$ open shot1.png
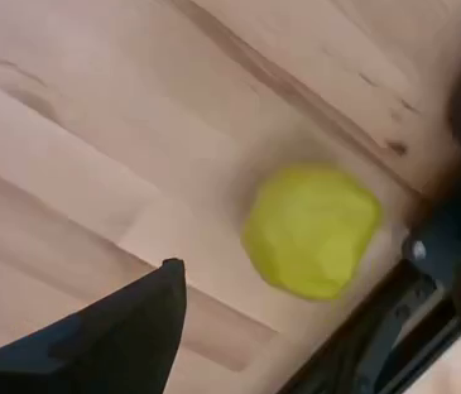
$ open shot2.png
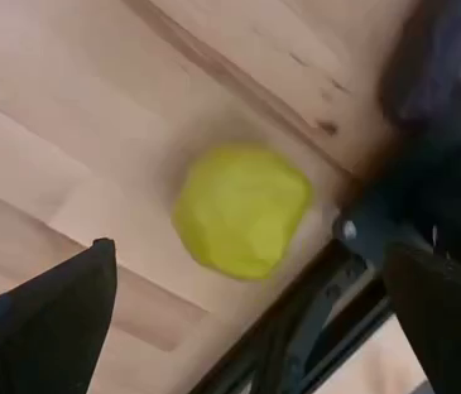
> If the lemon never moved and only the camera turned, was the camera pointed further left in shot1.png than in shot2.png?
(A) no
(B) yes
(B) yes
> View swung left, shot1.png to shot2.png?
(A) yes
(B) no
(B) no
